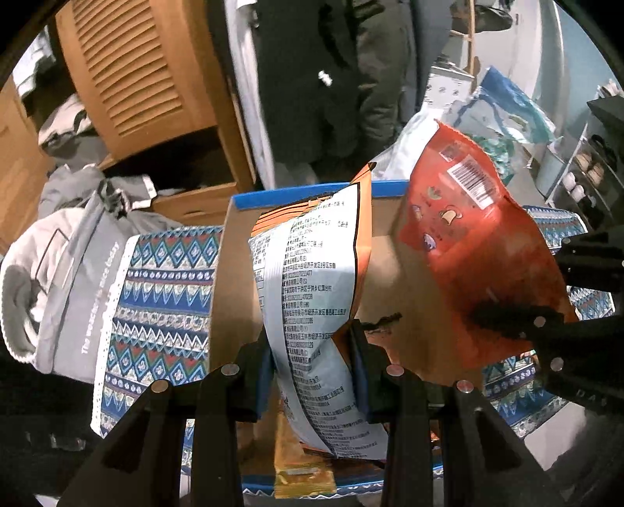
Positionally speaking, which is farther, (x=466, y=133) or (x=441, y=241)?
(x=466, y=133)

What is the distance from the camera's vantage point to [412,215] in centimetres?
14.1

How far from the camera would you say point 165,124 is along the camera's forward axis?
1.524 ft

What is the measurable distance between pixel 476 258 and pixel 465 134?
2.006 feet

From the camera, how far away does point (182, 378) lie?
0.905 ft

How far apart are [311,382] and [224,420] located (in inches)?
1.56

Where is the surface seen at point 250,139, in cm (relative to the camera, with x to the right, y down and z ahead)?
(-15.4, -31.8, 54.7)

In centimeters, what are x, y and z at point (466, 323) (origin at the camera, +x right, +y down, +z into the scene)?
(10.2, 4.0, 12.9)

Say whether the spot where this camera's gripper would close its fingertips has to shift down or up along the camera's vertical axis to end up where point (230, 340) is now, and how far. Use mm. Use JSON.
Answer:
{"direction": "down", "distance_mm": 44}

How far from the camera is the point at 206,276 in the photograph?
0.35 metres

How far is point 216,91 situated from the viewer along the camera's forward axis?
0.45 m

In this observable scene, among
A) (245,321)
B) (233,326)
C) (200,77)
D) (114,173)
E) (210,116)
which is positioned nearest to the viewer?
(233,326)

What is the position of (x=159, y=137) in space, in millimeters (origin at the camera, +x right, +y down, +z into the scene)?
(-416, -342, 494)

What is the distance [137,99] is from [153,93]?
0.05 meters

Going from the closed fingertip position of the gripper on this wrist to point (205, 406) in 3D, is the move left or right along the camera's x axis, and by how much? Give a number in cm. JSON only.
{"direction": "left", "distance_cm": 3.1}

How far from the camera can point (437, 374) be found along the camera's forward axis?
0.22 meters

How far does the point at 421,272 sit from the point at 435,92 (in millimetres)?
648

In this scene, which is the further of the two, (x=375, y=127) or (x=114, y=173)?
(x=114, y=173)

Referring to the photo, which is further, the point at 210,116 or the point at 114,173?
the point at 114,173

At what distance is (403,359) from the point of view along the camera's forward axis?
0.26 m

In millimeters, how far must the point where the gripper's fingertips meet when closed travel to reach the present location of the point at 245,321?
163

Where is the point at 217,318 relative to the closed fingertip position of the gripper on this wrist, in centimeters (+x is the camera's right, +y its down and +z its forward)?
(-8.6, 1.7, 7.4)

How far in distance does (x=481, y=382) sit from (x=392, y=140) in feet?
1.63

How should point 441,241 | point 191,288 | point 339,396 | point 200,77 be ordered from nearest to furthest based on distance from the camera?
point 339,396, point 441,241, point 191,288, point 200,77

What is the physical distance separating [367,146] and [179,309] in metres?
0.51

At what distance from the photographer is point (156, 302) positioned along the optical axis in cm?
33.2

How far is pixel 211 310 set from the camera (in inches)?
7.85
